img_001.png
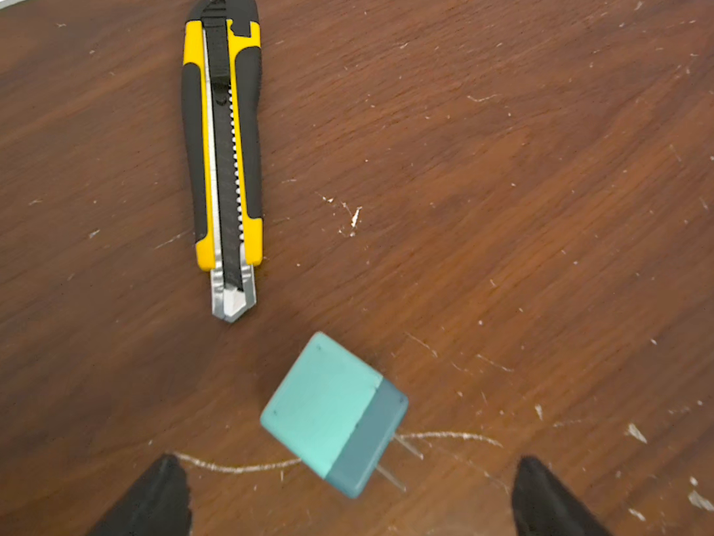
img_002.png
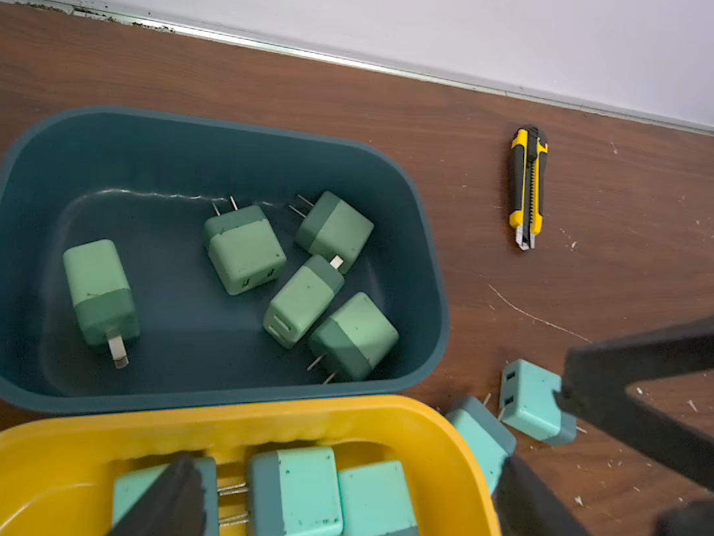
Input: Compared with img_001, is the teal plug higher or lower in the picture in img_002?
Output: higher
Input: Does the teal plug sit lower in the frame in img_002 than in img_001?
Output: no
